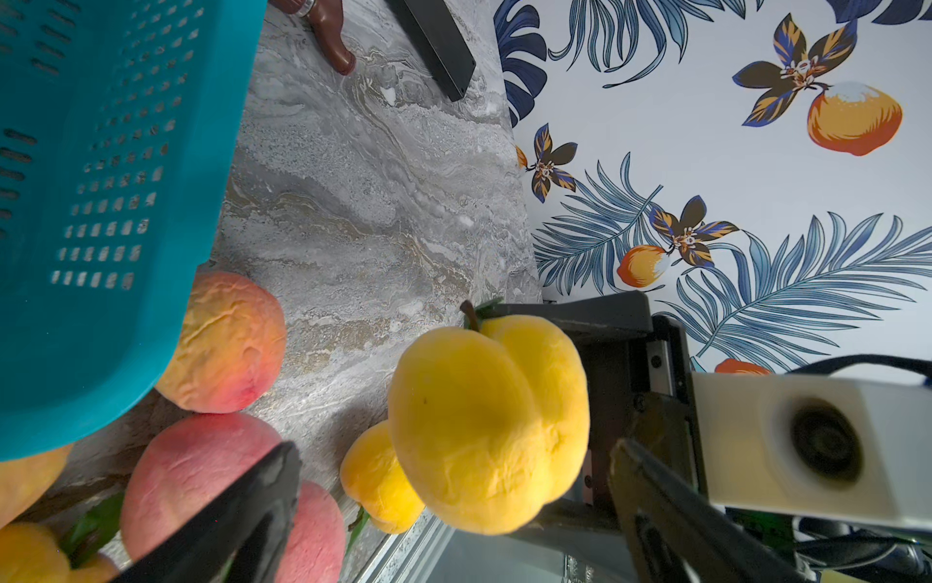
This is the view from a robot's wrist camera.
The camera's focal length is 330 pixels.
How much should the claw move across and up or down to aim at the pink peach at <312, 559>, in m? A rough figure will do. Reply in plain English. Needs 0.09 meters to the left and 0.15 meters down to point at the pink peach at <312, 559>.
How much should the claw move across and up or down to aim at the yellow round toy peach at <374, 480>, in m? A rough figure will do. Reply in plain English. Needs 0.07 meters to the left and 0.16 meters down to point at the yellow round toy peach at <374, 480>.
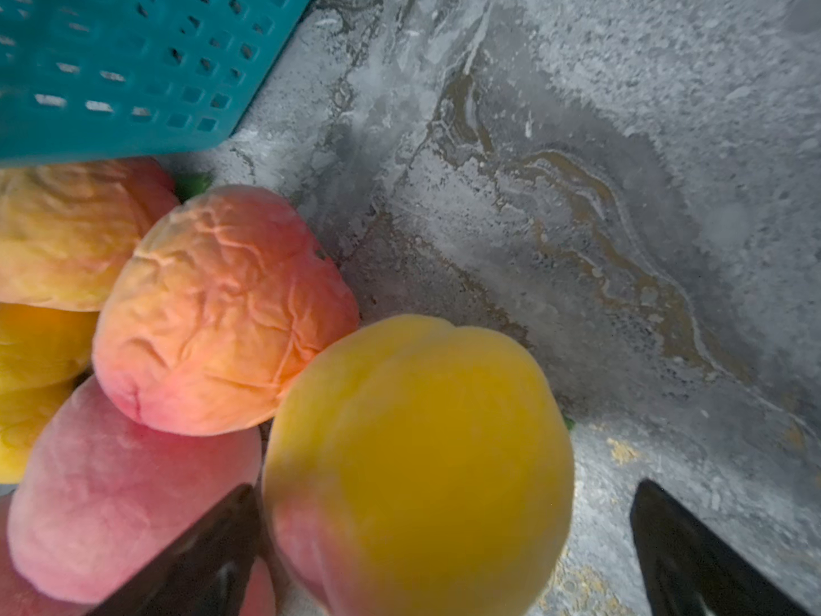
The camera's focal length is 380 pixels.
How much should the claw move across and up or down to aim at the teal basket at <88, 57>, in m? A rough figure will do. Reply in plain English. Needs 0.10 meters to the left and 0.09 meters up to point at the teal basket.
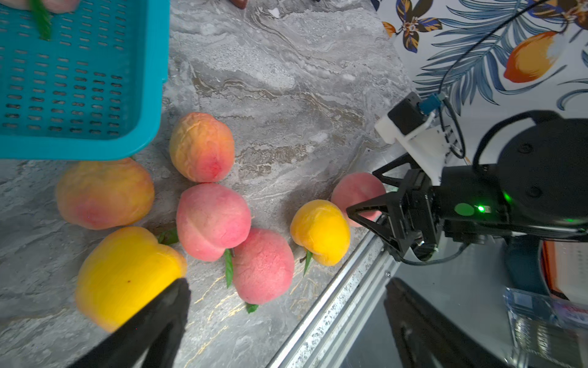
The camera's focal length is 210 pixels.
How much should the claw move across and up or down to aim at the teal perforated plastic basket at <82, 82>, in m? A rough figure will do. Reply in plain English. Needs 0.22 meters to the left and 0.07 meters up to point at the teal perforated plastic basket.
